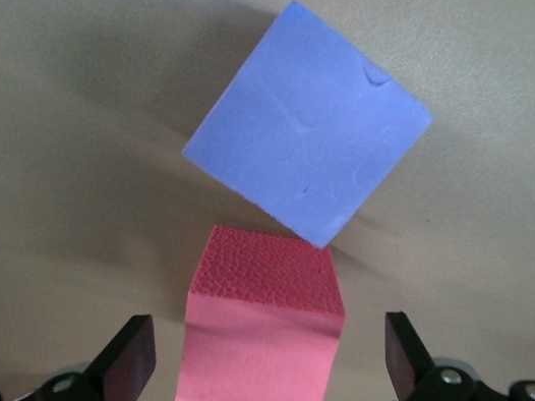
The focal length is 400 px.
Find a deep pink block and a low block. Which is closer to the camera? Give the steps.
Deep pink block: pixel (265, 314), depth ~ 14.4 cm
Low block: pixel (310, 124), depth ~ 12.3 cm
Depths: 12.3 < 14.4
Closer: low block
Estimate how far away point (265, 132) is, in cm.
12.3
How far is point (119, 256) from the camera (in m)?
0.201
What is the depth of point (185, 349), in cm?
14.7
